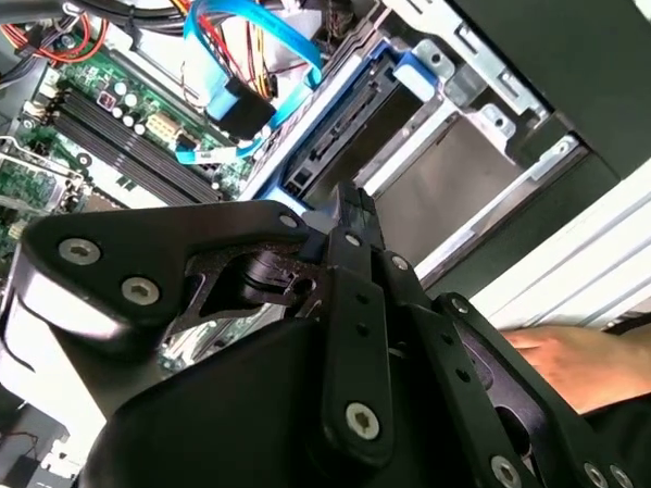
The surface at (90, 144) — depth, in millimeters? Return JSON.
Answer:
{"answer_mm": 315}
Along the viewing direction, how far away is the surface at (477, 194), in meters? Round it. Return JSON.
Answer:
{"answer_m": 0.22}
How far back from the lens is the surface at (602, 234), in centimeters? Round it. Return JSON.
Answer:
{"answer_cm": 37}
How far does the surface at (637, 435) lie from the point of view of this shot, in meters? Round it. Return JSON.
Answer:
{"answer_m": 0.47}
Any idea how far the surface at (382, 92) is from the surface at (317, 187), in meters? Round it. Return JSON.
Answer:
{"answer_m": 0.05}
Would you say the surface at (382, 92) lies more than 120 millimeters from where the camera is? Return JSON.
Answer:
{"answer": true}
